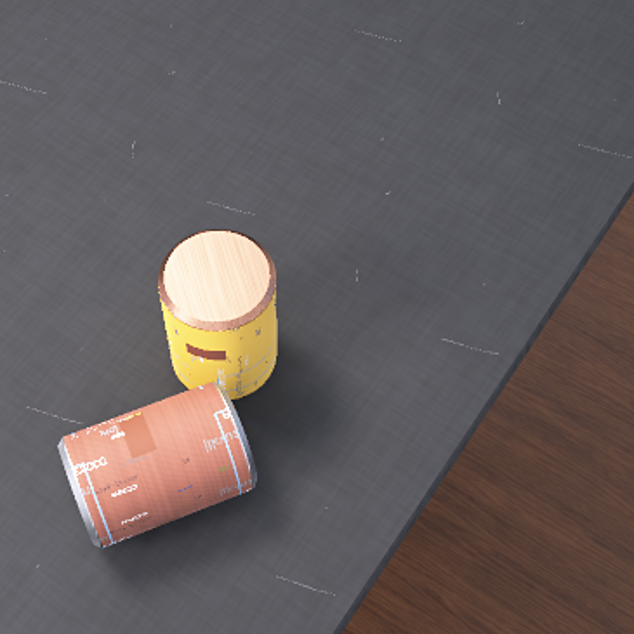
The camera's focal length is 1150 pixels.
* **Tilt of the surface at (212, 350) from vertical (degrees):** 0
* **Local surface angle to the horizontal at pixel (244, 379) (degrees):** 90
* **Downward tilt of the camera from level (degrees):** 61
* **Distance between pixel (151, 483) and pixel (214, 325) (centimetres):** 10.3
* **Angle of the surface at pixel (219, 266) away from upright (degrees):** 90
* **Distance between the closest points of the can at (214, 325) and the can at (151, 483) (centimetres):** 0.6
